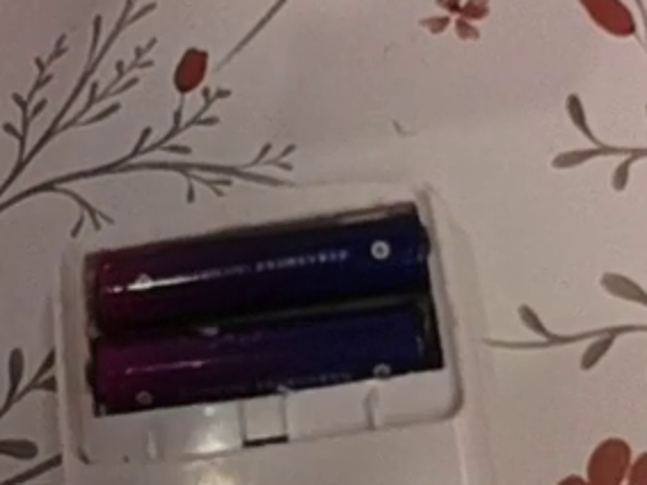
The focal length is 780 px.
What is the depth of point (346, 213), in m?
0.101
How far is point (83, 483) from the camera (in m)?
0.093
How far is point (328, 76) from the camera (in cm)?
12.0
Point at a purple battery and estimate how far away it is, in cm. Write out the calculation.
Pixel: (350, 257)
Endpoints: (94, 290), (427, 250)
Apparent span = √((427 − 94)² + (290 − 250)²) = 335 px
Real span ≈ 4.4 cm
Distance = focal length × real span ÷ apparent span = 780 × 4.4 ÷ 335 = 10.2 cm
